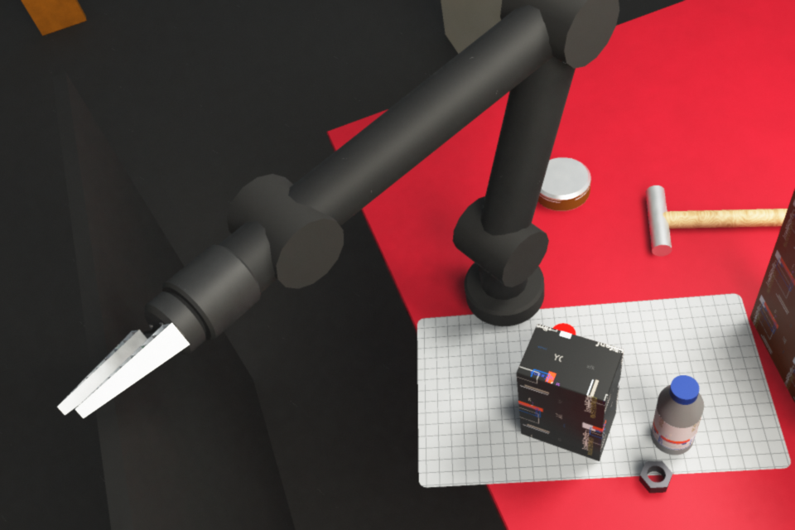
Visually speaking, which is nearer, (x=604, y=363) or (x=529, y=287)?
(x=604, y=363)

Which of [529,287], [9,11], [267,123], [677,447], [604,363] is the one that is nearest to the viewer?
[604,363]

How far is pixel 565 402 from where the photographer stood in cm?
89.5

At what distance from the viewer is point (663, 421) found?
0.92 metres

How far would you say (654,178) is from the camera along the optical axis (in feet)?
4.03

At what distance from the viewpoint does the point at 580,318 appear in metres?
1.10

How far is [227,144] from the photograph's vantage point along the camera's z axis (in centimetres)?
240.0

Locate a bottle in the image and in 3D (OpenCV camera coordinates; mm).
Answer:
[677, 416], at (311, 168, 899)

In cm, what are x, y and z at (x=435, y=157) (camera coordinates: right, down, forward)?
(6.2, -17.6, 132.7)

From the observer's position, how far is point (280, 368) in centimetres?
190.1

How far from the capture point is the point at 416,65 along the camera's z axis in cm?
248.1

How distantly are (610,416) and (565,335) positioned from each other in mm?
128

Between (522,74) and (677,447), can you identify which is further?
(677,447)

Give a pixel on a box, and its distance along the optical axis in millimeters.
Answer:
(569, 390), 870 millimeters

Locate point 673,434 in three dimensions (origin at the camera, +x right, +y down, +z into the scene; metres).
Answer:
(0.316, 0.194, 0.927)

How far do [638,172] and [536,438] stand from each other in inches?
18.51

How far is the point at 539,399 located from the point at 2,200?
202.6cm

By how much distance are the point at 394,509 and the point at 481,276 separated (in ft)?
2.48

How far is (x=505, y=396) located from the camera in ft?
3.44
